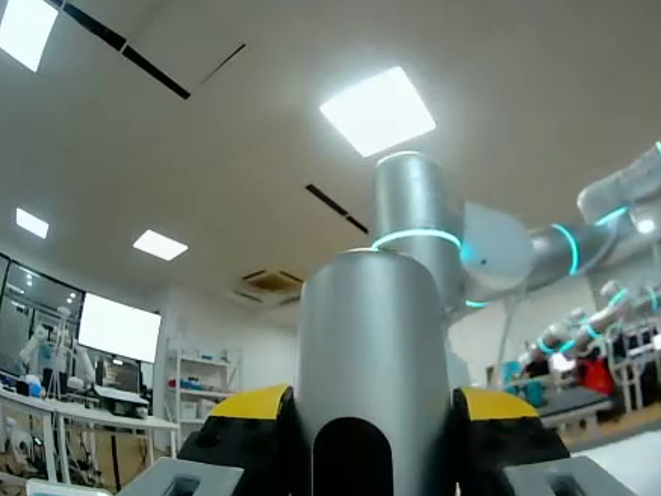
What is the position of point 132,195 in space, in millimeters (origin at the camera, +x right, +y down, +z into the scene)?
(-1987, -509, 2717)

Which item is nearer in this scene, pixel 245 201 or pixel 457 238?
pixel 457 238

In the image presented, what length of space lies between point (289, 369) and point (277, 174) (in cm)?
429.1

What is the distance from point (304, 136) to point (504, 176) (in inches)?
69.15

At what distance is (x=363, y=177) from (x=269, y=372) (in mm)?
4217

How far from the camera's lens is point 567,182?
8.117 ft

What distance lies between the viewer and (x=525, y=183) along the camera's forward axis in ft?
8.39

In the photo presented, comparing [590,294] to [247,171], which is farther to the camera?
[590,294]

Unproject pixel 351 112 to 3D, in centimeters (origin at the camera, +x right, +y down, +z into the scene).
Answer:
(11.6, -87.4, 194.0)

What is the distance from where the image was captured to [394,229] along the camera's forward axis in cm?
32.2

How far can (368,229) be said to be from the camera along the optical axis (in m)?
3.31

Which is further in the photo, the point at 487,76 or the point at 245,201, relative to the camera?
the point at 245,201

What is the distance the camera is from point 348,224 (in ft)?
10.65

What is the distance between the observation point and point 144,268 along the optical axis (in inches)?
162.70

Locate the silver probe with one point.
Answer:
(377, 331)

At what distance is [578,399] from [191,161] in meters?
3.08

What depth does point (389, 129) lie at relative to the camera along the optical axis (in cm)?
205.3

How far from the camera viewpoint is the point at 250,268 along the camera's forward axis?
4.14 m
